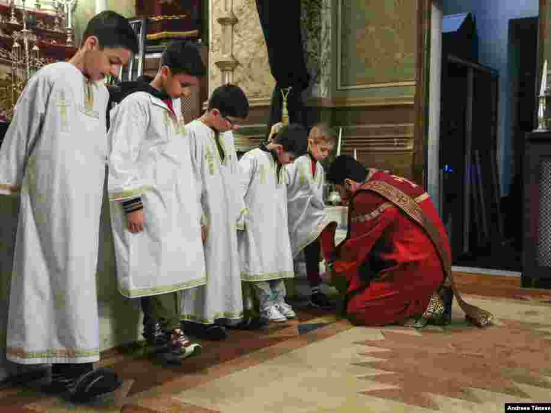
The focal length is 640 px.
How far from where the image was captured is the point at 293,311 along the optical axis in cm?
374

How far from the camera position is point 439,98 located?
18.5ft

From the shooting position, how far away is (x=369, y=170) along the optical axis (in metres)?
3.86

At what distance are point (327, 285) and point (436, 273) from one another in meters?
1.27

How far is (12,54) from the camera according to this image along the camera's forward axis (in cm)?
371

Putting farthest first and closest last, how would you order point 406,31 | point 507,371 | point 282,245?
point 406,31
point 282,245
point 507,371

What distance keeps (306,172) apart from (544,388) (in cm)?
190

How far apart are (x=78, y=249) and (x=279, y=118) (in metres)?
3.42

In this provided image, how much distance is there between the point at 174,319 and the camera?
2.74 m

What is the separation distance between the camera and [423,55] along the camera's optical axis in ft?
17.9

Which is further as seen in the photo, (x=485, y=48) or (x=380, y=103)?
(x=485, y=48)

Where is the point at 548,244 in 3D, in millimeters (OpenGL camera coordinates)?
(1981, -277, -4655)

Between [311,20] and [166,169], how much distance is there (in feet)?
11.5

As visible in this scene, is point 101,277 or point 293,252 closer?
point 101,277

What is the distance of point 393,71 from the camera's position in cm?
560

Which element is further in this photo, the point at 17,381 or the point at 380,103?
the point at 380,103

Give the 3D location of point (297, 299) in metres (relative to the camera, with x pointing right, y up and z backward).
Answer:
(0.15, -0.62, -4.25)

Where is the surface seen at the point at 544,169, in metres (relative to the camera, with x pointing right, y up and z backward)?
(1.96, 0.27, -4.67)

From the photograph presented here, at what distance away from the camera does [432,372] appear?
263cm

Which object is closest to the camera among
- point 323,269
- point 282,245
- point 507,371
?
point 507,371

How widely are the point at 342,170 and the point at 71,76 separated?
190cm

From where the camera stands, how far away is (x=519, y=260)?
20.2 ft

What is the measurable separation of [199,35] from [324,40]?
173 cm
